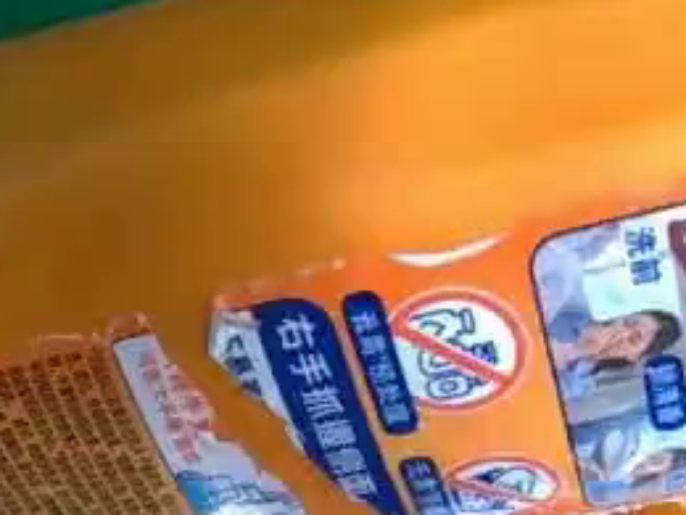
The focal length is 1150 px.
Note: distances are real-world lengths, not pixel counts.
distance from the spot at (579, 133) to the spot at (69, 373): 6.1 centimetres
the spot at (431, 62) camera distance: 11.8 centimetres
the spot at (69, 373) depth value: 12.9 centimetres
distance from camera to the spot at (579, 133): 11.6 centimetres
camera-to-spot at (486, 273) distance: 12.1 centimetres
